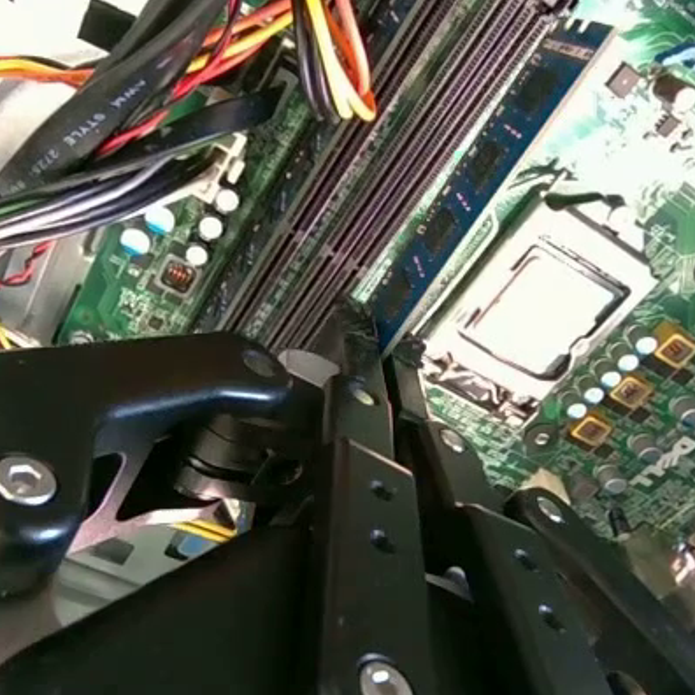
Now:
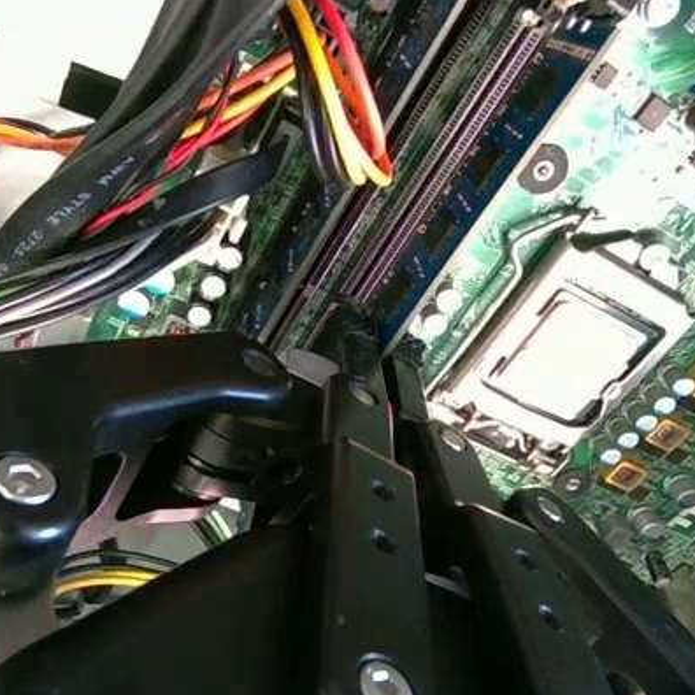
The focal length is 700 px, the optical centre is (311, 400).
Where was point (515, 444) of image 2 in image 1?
[488, 397]
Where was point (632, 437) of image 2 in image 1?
[597, 393]
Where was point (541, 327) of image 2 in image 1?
[514, 281]
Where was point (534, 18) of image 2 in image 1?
out of view
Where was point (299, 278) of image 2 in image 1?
[290, 221]
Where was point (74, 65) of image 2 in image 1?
[94, 0]
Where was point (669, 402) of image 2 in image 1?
[632, 360]
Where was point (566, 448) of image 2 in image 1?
[535, 401]
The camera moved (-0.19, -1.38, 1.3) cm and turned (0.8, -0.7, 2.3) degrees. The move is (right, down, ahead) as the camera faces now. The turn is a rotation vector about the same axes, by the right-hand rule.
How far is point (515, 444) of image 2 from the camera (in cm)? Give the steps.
In image 1: (488, 397)
Lens distortion: small
Corrected for the turn = (488, 397) rotated by (-0.8, 0.7, -2.3) degrees = (497, 399)
Shift in y = 399 - 444 = -45 px
Pixels from centre = 399 - 400 = -1 px
Depth = (focal length * move down - pixels from centre * move ahead) / shift = (700 * (-1.38) - (-1) * 1.3) / (-45) = (-966 - (-1.3)) / (-45) = -964.7 / (-45) = 21.4 cm
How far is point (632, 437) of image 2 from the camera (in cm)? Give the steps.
In image 1: (597, 393)
Lens distortion: small
Corrected for the turn = (597, 393) rotated by (-0.8, 0.7, -2.3) degrees = (607, 391)
Shift in y = 391 - 437 = -46 px
Pixels from centre = 391 - 400 = -9 px
Depth = (focal length * move down - pixels from centre * move ahead) / shift = (700 * (-1.38) - (-9) * 1.3) / (-46) = (-966 - (-11.7)) / (-46) = -954.3 / (-46) = 20.7 cm
